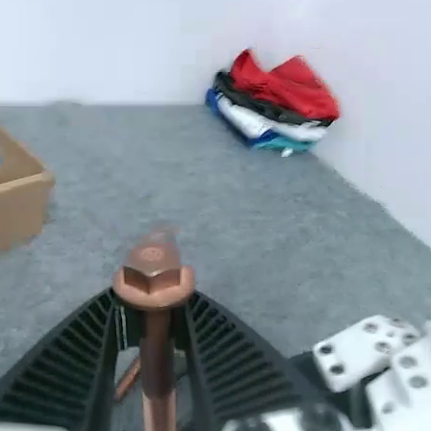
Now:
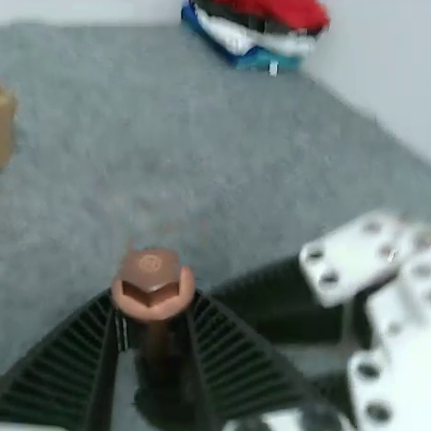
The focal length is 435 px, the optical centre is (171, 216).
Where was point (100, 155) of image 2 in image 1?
[122, 227]
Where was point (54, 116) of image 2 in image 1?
[84, 190]
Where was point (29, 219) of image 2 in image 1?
[54, 284]
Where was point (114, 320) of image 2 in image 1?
on the gripper
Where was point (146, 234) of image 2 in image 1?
hidden
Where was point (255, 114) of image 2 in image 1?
[267, 194]
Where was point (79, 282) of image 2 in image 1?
hidden
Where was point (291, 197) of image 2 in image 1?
[299, 275]
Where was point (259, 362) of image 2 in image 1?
on the gripper
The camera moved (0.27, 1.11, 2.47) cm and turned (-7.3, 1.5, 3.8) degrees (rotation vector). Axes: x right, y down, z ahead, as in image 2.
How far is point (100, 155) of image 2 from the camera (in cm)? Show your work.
Same point in image 1: (122, 227)
Lens distortion: small
With the camera's turn undone = (122, 227) rotated by (7.3, -1.5, -3.8) degrees = (109, 175)
Disparity in y = 175 − 155 = 20 px
Pixels from centre = 175 − 216 = -41 px
Depth = (focal length × move down − pixels from centre × move ahead) ÷ disparity = (435 × 1.11 − (-41) × 2.47) ÷ 20 = (482.85 − (-101.27)) ÷ 20 = 584.12 ÷ 20 = 29.2 cm
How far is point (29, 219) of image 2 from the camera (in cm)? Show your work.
Same point in image 1: (54, 284)
Lens distortion: small
With the camera's turn undone = (54, 284) rotated by (7.3, -1.5, -3.8) degrees = (46, 236)
Disparity in x = 46 − 29 = 17 px
Pixels from centre = 46 − 171 = -125 px
Depth = (focal length × move right − pixels from centre × move ahead) ÷ disparity = (435 × 0.27 − (-125) × 2.47) ÷ 17 = (117.45 − (-308.75)) ÷ 17 = 426.2 ÷ 17 = 25.1 cm
